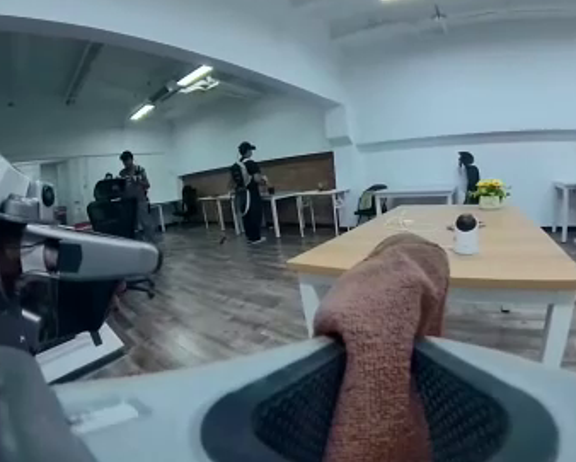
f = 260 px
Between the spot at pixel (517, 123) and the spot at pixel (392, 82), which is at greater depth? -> spot at pixel (392, 82)
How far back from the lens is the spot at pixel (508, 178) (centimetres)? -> 252
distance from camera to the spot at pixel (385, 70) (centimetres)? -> 323
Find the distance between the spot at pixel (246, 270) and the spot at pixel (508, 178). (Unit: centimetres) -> 361
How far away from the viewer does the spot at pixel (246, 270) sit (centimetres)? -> 316
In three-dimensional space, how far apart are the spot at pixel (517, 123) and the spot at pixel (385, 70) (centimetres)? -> 207
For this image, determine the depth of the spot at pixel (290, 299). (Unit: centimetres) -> 224
